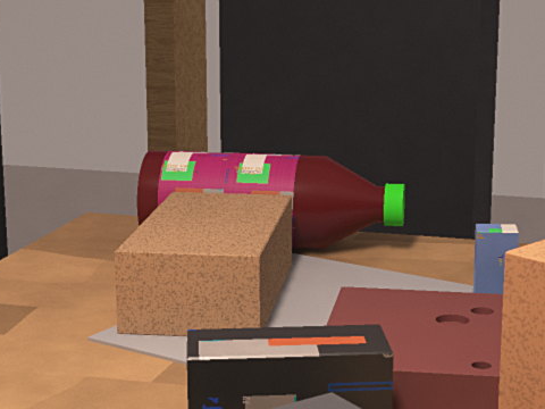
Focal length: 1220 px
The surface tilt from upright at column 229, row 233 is 90 degrees.
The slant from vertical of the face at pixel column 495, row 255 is 0 degrees.
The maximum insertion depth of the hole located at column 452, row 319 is 0.4 centimeters.
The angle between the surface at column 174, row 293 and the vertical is 0 degrees.
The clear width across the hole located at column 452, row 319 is 1.8 centimeters.
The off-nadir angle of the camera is 76 degrees.
